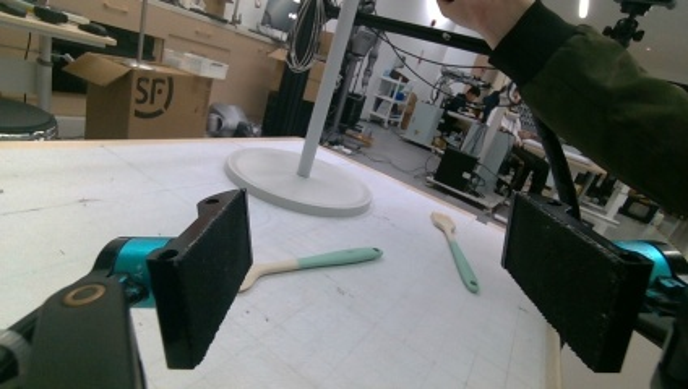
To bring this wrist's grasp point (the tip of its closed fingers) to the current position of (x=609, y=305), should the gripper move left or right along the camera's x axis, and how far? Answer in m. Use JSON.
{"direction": "right", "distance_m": 0.040}

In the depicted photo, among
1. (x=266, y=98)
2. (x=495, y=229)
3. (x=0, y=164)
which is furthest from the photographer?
(x=266, y=98)

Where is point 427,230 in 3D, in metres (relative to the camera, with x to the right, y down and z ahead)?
(0.114, 0.051, 0.483)

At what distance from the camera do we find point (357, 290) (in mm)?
299

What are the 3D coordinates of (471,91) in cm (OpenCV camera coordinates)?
(149.8, -121.2, 414.9)

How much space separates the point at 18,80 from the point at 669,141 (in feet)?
6.90

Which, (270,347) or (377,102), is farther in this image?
(377,102)

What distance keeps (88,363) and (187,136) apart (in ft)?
6.91

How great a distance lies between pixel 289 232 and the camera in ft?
1.17

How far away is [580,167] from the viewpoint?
2.53 metres

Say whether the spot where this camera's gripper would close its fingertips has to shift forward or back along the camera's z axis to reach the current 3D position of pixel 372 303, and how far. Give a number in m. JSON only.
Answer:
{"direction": "forward", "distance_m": 0.174}

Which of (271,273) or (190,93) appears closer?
(271,273)

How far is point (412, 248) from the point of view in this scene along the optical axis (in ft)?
1.35

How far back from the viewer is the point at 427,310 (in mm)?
304

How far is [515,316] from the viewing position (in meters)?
0.34

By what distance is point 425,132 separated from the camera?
4.83 metres

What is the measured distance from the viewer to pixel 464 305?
33.0 centimetres

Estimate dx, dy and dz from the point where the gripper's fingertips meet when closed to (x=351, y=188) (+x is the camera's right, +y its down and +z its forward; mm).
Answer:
(0, -15, 399)

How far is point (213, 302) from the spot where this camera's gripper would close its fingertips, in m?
0.06

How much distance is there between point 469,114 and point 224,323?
14.679 ft

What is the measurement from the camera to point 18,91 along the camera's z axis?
1.52 meters

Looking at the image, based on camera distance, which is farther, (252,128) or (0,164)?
(252,128)

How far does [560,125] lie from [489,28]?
125 millimetres

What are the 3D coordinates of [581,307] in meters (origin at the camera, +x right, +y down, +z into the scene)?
(0.049, 0.023, 0.072)

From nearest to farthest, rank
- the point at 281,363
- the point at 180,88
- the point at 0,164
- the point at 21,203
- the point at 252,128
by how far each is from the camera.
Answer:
1. the point at 281,363
2. the point at 21,203
3. the point at 0,164
4. the point at 180,88
5. the point at 252,128

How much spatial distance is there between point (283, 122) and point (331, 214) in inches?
46.41

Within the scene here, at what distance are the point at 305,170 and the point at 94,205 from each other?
10.06 inches
